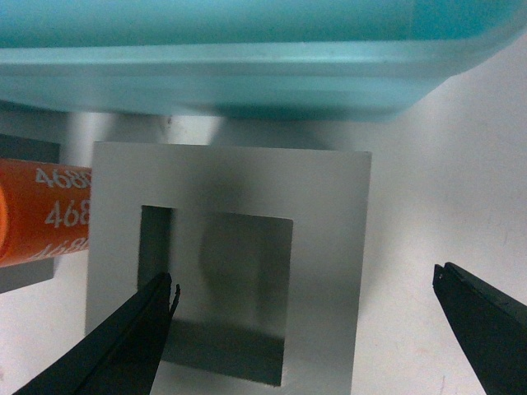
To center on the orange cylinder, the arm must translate left.
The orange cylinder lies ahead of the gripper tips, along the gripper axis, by 4 centimetres.
